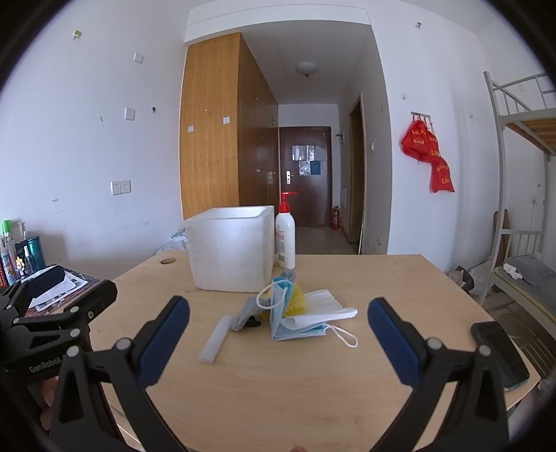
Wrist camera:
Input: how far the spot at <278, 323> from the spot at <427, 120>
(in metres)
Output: Somewhere around 1.913 metres.
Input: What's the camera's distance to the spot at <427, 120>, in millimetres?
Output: Roughly 1258 millimetres from the viewpoint.
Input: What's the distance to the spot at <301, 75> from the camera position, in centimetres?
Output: Close to 243.3 centimetres.
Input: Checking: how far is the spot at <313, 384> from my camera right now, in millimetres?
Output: I'd estimate 211 millimetres.
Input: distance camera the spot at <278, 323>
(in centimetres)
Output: Roughly 29.4 centimetres.
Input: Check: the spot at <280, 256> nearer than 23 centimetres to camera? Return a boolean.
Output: False
